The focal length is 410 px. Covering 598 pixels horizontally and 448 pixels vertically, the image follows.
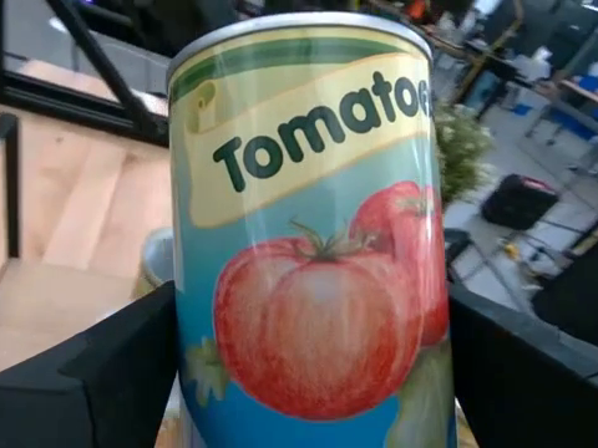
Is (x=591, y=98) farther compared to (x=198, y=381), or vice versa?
(x=591, y=98)

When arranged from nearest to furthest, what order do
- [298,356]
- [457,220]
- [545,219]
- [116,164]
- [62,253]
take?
[298,356] < [62,253] < [116,164] < [457,220] < [545,219]

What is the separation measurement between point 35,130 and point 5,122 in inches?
13.60

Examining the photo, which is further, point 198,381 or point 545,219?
point 545,219

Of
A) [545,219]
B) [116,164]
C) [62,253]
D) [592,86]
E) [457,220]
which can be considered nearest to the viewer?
[62,253]

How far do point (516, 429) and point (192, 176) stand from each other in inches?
3.05

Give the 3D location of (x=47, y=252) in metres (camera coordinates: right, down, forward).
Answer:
(-0.258, 0.029, 0.398)

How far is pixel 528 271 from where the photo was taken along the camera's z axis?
2885mm

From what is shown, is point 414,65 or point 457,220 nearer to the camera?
point 414,65

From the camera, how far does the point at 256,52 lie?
0.251ft

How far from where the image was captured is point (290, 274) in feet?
0.24

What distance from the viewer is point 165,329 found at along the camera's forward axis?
8.6cm

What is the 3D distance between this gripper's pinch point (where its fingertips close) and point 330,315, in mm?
36

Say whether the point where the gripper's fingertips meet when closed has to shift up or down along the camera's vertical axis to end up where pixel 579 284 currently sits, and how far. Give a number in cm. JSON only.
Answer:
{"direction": "down", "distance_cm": 30.7}

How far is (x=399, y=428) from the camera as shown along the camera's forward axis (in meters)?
0.08

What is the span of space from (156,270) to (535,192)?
3.37 metres

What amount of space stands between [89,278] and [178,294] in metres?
0.31

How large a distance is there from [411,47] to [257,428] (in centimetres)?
8.1

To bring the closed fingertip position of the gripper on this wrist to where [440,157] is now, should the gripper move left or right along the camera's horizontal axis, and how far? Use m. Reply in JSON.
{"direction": "right", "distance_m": 0.198}

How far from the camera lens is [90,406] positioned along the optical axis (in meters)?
0.06

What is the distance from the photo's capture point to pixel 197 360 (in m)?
0.08

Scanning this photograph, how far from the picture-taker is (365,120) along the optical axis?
0.255 ft

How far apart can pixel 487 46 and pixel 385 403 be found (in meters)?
4.72

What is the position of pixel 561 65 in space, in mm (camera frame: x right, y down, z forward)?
(3175, -1929, 5093)

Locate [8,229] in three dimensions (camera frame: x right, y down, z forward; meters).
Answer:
(-0.237, 0.005, 0.312)

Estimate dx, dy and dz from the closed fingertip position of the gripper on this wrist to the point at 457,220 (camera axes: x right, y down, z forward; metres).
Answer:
(1.155, -0.042, 2.928)

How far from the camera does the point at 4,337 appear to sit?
10.94 inches
